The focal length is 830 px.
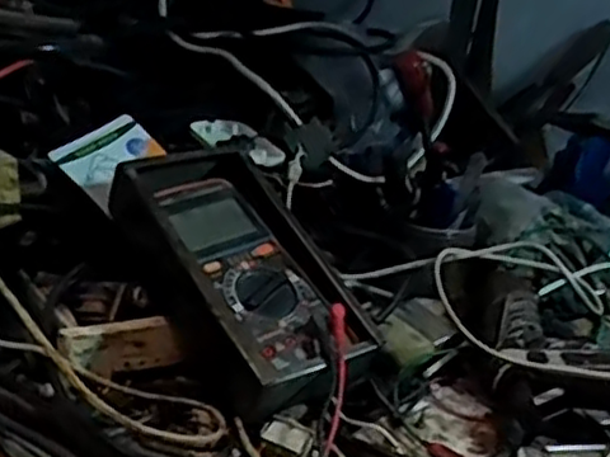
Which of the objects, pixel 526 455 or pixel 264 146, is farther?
pixel 264 146

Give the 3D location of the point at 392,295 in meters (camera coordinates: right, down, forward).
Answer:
(0.073, 0.056, 0.703)

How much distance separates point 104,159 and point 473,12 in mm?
447

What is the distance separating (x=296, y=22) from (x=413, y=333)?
477mm

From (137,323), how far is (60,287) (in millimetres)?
67

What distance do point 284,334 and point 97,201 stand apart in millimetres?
185

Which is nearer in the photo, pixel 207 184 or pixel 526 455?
pixel 526 455

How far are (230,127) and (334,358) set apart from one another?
14.85 inches

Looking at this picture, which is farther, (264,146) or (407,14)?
(407,14)

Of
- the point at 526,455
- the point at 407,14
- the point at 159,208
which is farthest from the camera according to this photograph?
the point at 407,14

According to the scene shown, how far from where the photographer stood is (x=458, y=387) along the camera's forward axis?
0.608 m

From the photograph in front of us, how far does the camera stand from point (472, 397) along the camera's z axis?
591 mm

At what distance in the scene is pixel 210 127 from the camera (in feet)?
2.797

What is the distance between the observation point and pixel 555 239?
76.8 centimetres

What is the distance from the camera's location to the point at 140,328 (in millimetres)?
583

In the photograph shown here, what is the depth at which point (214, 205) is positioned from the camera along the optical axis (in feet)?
2.053

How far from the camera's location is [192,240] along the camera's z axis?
59.0 centimetres

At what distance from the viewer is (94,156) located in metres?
0.667

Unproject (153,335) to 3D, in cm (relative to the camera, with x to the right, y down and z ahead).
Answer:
(-10.6, 7.5, 58.6)

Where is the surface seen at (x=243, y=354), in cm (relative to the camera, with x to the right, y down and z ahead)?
(-3.8, 7.8, 51.6)

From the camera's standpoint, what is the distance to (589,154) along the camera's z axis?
34.83 inches

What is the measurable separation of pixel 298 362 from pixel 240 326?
1.75 inches

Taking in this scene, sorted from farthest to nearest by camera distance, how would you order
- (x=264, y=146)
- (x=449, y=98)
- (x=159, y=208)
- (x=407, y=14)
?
(x=407, y=14) > (x=449, y=98) > (x=264, y=146) > (x=159, y=208)
